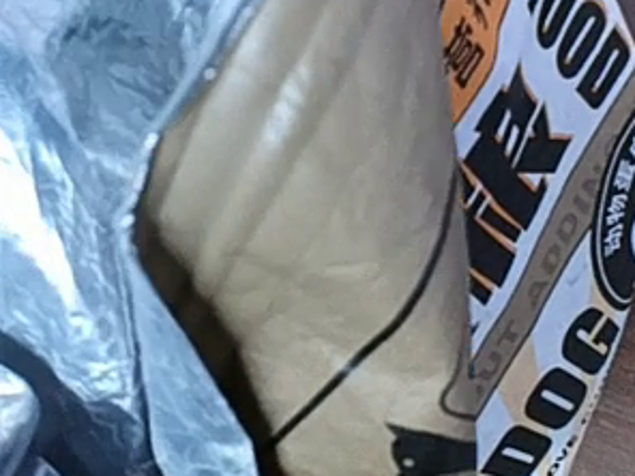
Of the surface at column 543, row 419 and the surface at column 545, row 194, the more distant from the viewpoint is the surface at column 543, row 419.
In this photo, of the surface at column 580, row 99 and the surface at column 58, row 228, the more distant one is the surface at column 580, row 99.
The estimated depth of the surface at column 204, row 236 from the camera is 7.9 cm.
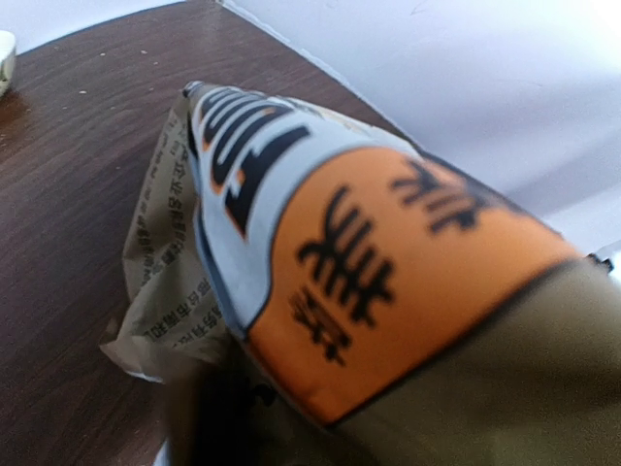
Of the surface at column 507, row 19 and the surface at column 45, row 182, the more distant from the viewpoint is the surface at column 507, row 19.
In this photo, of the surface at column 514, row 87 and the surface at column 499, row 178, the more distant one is the surface at column 499, row 178.
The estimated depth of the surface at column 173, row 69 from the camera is 35.5 cm.
